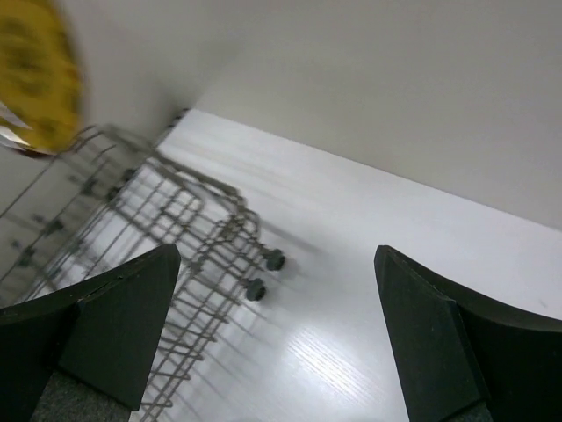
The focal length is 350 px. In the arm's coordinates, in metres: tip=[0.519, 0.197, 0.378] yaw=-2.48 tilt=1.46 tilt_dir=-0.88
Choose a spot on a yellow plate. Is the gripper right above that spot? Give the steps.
Yellow plate: at (39, 72)
Spot straight below the gripper: (374, 372)
Error right in the picture ≈ -0.170 m
Error up in the picture ≈ 0.150 m
Picture right, in the arm's axes = (cos(yaw), sin(yaw)) = (cos(-2.48), sin(-2.48)) = (-0.789, -0.614)
Picture up, in the arm's axes = (-sin(yaw), cos(yaw)) = (0.614, -0.789)
Move = error right * picture right + error up * picture up = -0.170 * (-0.789, -0.614) + 0.150 * (0.614, -0.789) = (0.226, -0.014) m
New position = tip + move = (0.519, 0.197) + (0.226, -0.014) = (0.745, 0.183) m
Length of the move = sqrt(0.226^2 + (-0.014)^2) = 0.226 m
Lined up (within 0.02 m)? 0.226 >= 0.02, so no
